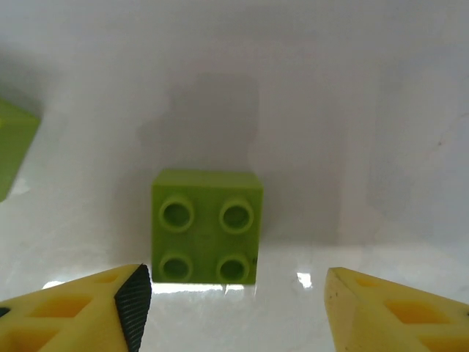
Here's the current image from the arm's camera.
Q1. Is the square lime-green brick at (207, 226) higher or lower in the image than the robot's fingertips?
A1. higher

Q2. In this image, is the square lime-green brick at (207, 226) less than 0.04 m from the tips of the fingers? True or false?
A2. true

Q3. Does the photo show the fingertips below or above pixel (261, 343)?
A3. above

